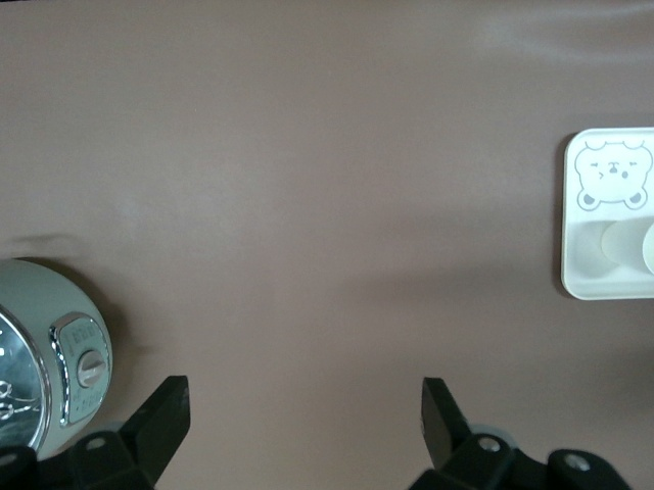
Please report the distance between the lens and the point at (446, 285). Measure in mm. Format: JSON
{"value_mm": 526}
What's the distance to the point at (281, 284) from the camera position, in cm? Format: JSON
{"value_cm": 52.3}
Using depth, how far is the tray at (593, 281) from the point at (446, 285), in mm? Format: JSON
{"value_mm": 198}
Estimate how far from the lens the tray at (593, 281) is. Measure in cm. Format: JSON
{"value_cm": 52.5}
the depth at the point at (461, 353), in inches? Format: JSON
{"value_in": 21.1}
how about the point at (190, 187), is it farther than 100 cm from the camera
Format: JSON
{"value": false}
